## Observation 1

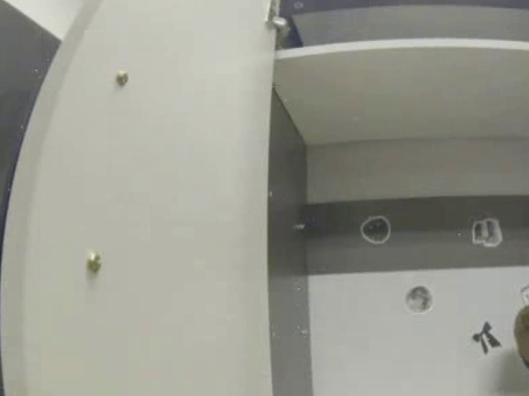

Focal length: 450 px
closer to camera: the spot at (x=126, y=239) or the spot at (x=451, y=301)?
The spot at (x=126, y=239).

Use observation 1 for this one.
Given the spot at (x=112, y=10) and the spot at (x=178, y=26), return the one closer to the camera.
The spot at (x=112, y=10).

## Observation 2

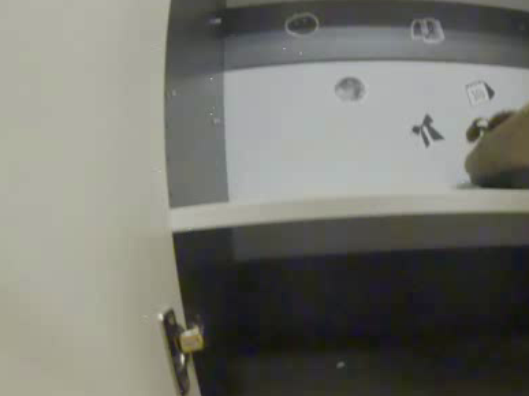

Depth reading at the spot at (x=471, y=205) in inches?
Roughly 10.5 in.

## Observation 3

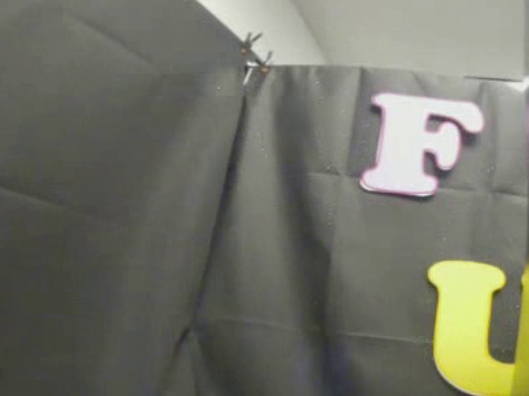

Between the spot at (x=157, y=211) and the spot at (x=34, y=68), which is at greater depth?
The spot at (x=157, y=211).

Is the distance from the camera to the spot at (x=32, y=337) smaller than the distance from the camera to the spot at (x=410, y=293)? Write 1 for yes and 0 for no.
1

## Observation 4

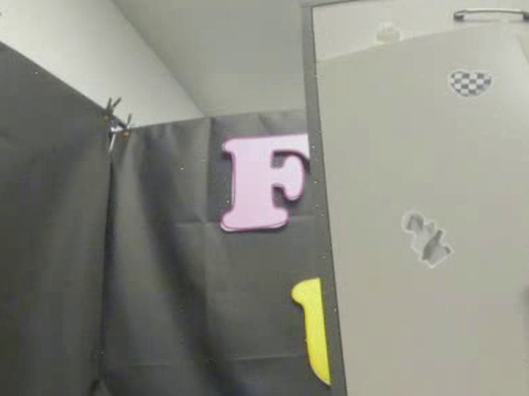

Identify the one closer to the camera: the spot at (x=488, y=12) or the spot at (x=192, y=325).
The spot at (x=488, y=12).

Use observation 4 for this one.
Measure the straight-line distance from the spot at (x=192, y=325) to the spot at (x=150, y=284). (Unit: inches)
Roughly 6.7 in.

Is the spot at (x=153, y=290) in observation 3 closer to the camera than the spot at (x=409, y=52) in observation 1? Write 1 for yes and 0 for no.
0

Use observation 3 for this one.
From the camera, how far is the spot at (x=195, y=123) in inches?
Roughly 40.9 in.

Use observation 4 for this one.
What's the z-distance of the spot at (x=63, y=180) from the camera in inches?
Roughly 43.4 in.

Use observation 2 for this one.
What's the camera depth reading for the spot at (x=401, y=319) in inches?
Roughly 19.3 in.

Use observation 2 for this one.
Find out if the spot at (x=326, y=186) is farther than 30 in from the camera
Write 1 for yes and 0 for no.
0

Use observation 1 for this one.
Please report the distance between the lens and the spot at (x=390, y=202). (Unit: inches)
Roughly 25.9 in.

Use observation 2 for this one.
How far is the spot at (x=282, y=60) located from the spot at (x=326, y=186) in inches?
Roughly 8.4 in.

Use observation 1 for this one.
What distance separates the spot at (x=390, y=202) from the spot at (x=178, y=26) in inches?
Roughly 19.1 in.

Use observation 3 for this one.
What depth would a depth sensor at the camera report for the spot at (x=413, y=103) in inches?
Roughly 45.4 in.

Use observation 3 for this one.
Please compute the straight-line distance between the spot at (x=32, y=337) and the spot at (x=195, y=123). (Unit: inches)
Roughly 25.5 in.

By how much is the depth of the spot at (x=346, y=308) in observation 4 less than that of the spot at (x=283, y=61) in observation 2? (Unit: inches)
6.9 in.

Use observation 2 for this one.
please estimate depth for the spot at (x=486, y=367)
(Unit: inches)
Roughly 13.7 in.

